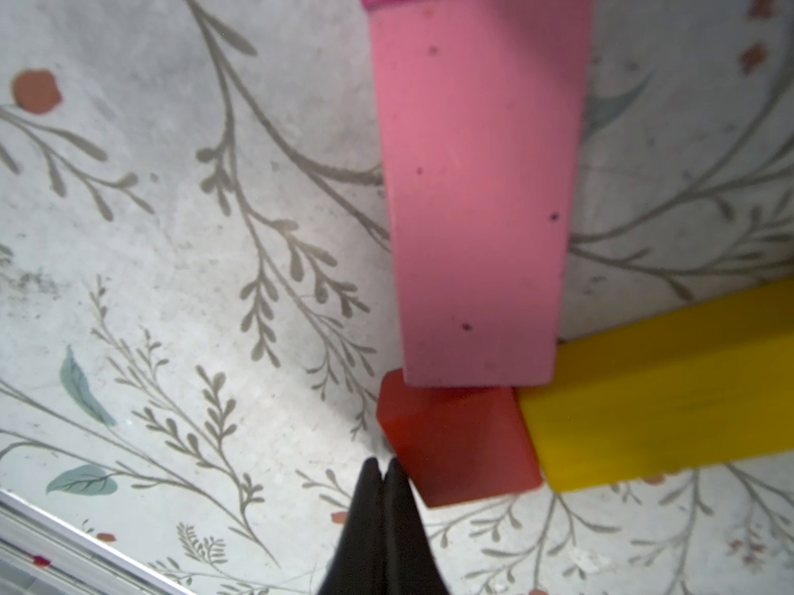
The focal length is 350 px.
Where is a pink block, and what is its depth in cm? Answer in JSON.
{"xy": [480, 193], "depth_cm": 5.3}
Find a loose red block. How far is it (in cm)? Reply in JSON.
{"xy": [459, 442], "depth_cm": 7.3}
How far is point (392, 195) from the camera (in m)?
0.054
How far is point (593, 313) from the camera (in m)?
0.075
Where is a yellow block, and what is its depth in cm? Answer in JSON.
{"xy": [698, 396], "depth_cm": 6.4}
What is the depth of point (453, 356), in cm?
6.5
